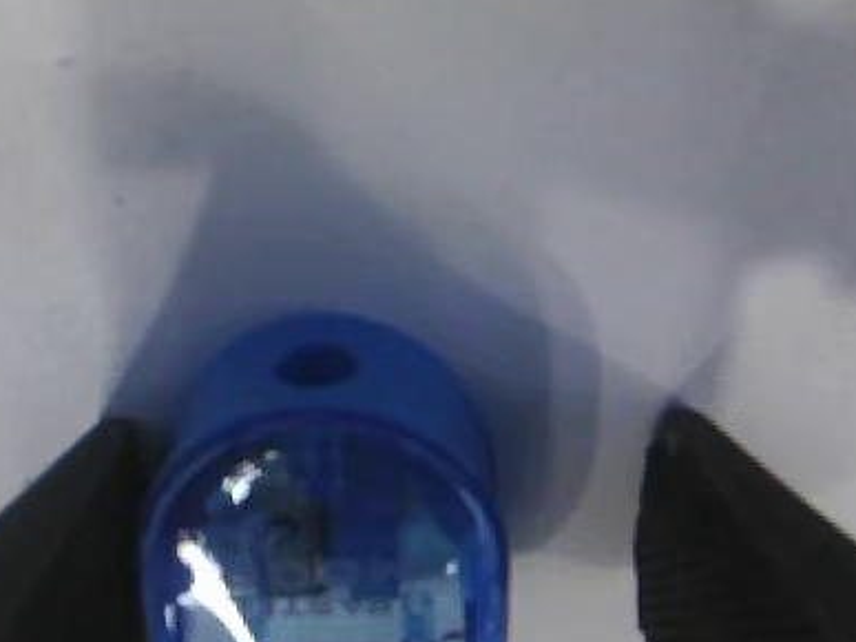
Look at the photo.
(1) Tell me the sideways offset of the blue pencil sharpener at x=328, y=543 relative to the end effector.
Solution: Left: 0.6 cm
